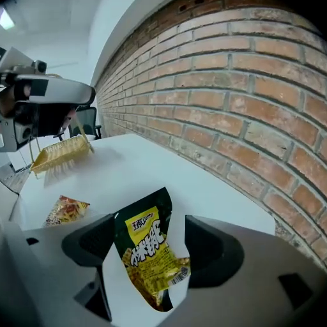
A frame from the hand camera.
**From the camera, how far is the surface at (174, 112)? Give it in cm. Leave out the unit.**
35.8

**What depth would a depth sensor at the camera report for the surface at (196, 158)? Give it in cm. Leave out the unit.**
34.1

**What depth does the camera see the surface at (227, 171) at? Give it in cm. Leave out the unit.**
26.8

**camera to the surface at (200, 88) distance pls
Give it in cm. Leave out the unit.**
25.5

**closer to camera: the surface at (77, 216) or the surface at (101, 103)?**
surface at (77, 216)

**What depth would a depth sensor at the camera report for the surface at (169, 100)? Give it in cm. Leave out the unit.**
35.4

**Straight-line distance, the surface at (174, 112) to the surface at (200, 88)? Give it in cm. Leave out the unit.**
13.1

**Let me check the distance from the surface at (101, 103) to the surface at (227, 171). Give it in cm. Leave out the unit.**
191.7

